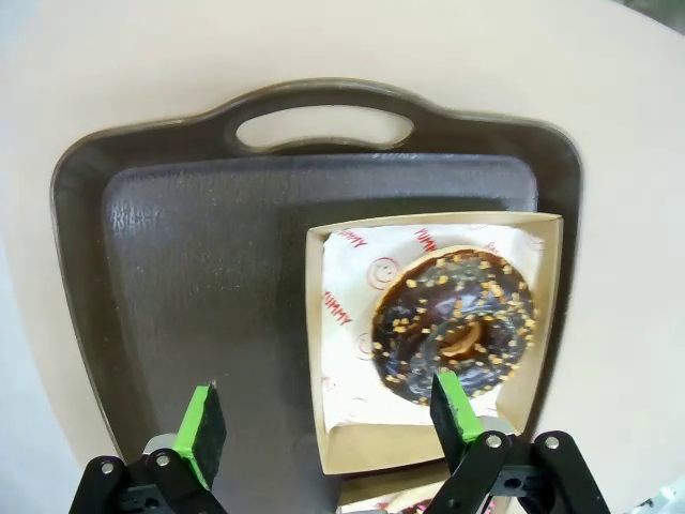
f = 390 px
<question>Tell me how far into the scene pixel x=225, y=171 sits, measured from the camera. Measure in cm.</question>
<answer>18.9 cm</answer>
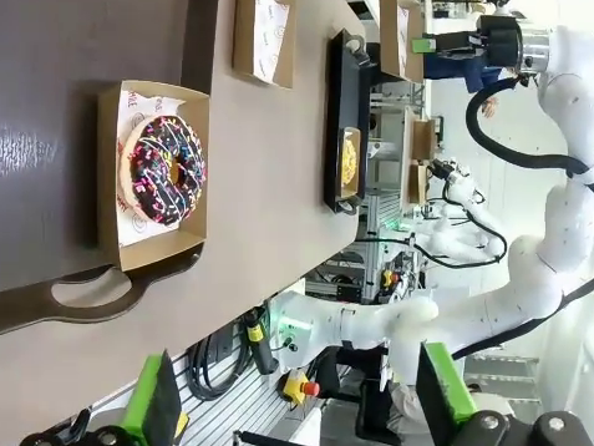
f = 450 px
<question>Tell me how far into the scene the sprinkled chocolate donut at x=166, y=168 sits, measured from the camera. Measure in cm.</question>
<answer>35.5 cm</answer>
